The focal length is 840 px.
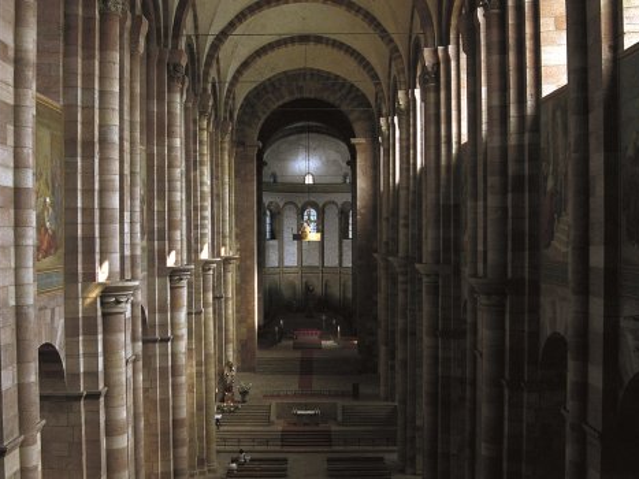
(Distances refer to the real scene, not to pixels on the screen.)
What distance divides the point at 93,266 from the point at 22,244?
11.9 ft

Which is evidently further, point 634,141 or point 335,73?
point 335,73

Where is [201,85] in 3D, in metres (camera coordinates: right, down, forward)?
(-4.70, -6.15, 33.37)

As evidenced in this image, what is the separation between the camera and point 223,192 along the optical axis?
4280cm

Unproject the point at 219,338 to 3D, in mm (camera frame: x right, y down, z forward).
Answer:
(-5225, 5183, 43699)

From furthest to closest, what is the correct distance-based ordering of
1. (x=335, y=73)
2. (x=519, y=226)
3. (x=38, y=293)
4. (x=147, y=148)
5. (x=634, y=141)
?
(x=335, y=73)
(x=147, y=148)
(x=519, y=226)
(x=38, y=293)
(x=634, y=141)

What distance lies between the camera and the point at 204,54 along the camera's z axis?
110 feet

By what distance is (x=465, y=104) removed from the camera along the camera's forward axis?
2223 cm

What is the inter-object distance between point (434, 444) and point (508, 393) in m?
9.38

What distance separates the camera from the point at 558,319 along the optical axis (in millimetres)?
14742

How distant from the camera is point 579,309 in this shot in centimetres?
1231

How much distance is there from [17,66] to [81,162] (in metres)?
3.85

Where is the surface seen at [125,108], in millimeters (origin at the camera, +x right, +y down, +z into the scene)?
(-4488, -3018, 19241)

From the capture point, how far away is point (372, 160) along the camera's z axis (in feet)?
165

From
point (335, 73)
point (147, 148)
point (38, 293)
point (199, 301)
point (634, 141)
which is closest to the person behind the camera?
point (634, 141)

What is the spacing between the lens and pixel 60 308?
15.4 meters

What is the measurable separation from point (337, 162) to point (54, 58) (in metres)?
58.5

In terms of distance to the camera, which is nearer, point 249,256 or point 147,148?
point 147,148

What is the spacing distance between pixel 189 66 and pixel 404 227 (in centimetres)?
1066

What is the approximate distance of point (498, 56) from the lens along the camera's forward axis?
17.3 metres

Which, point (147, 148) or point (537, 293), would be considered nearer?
point (537, 293)

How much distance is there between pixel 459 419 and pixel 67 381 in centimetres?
1109

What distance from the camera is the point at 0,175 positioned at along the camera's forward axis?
1175 centimetres
